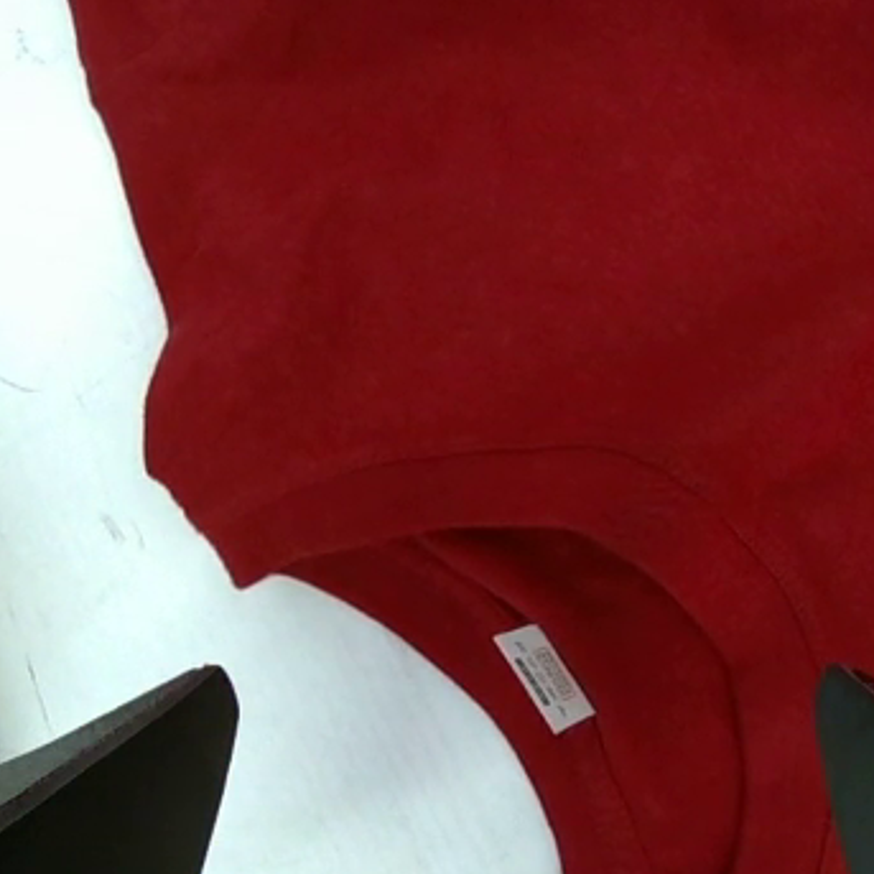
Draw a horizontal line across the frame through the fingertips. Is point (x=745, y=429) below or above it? above
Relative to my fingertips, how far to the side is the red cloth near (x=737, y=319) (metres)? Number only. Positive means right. 0.047
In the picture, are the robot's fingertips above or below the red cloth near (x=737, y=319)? below
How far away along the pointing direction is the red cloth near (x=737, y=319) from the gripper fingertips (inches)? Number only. 4.0
